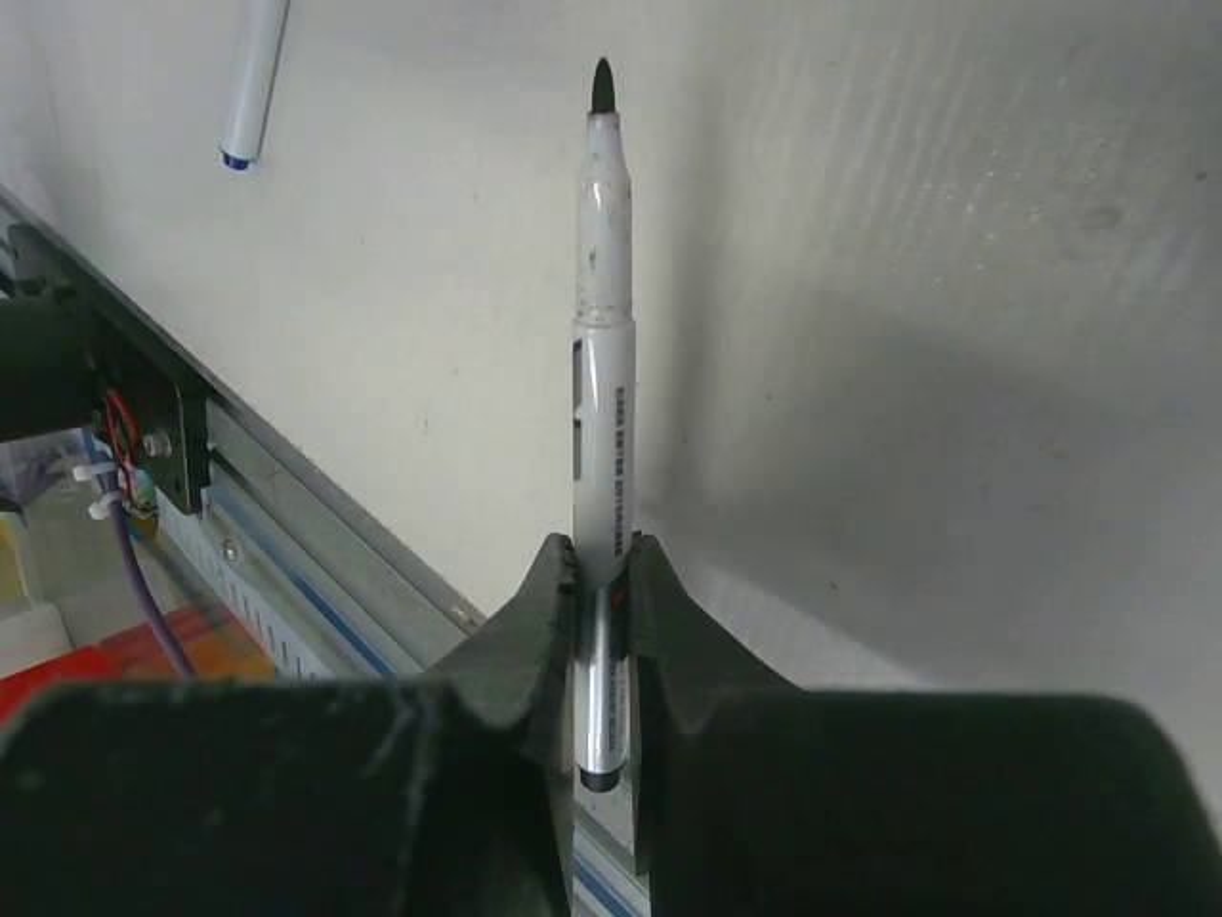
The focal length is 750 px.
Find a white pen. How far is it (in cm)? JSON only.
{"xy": [604, 329], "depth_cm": 11.2}
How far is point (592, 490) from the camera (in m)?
0.122
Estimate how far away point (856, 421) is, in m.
0.121
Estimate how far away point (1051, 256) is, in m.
0.097
